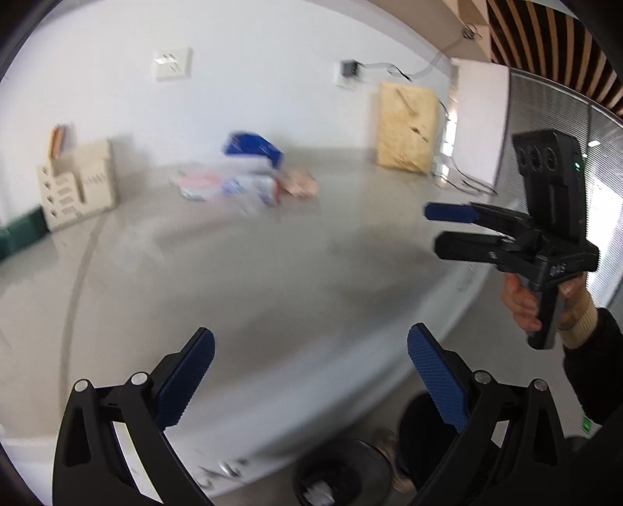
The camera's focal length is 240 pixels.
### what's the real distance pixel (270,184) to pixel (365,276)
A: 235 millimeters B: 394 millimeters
A

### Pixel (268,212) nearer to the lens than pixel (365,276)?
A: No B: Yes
A

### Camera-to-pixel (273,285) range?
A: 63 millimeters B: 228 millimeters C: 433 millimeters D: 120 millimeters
B

